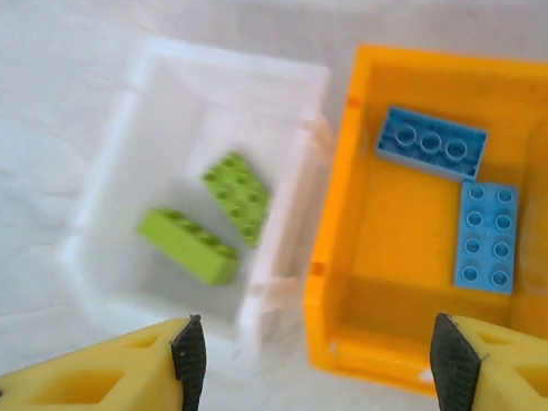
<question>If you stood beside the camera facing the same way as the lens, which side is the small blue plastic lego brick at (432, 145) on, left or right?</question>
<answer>right</answer>
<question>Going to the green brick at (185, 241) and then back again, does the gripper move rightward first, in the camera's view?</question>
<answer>no</answer>
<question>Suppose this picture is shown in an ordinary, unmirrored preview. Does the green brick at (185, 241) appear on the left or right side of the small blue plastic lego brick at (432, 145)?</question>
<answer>left</answer>
